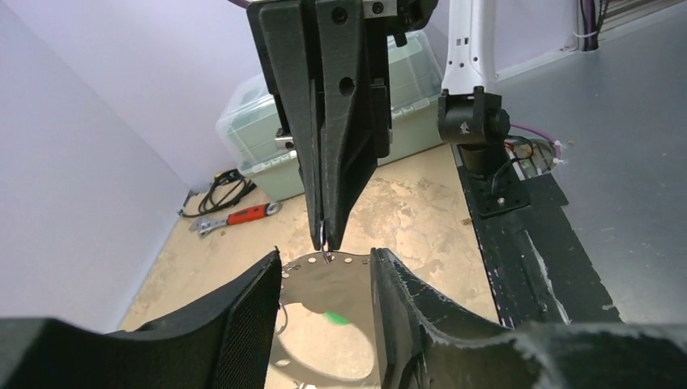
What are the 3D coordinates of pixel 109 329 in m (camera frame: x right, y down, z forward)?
(-0.492, 0.271, 0.708)

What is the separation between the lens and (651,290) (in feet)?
1.137

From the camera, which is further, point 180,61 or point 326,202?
point 180,61

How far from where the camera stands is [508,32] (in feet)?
2.264

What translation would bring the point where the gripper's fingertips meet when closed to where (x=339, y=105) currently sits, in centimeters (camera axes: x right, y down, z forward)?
(0.3, -7.0, 2.7)

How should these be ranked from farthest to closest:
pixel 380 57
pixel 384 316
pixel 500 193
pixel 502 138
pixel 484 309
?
pixel 500 193
pixel 502 138
pixel 484 309
pixel 380 57
pixel 384 316

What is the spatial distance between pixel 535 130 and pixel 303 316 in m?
0.475

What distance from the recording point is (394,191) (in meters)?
0.625

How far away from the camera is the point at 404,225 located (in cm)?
55.9

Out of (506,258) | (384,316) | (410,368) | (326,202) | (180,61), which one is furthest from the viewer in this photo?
(180,61)

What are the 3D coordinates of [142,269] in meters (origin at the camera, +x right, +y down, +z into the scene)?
(-0.486, 0.168, 0.811)

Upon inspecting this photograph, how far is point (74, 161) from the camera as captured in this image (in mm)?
736

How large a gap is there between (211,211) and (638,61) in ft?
2.982

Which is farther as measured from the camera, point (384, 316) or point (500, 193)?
point (500, 193)

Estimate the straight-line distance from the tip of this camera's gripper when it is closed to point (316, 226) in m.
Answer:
0.026

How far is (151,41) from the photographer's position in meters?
0.743

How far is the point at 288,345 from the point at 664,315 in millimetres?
434

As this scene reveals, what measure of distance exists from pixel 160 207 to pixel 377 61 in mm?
879

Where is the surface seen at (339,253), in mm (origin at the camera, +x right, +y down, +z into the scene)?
(-5, 28, 174)

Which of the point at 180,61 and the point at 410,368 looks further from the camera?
the point at 180,61

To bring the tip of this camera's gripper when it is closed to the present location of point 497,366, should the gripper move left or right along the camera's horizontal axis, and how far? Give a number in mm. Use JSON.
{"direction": "right", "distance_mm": 24}

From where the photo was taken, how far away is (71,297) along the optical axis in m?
0.661

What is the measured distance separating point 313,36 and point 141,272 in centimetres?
82.3

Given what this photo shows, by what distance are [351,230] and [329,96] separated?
0.441 metres

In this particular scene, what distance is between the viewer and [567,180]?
0.478 meters

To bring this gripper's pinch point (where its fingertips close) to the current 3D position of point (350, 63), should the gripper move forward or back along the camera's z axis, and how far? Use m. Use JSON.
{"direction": "forward", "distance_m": 0.024}

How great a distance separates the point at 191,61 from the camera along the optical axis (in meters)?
0.767
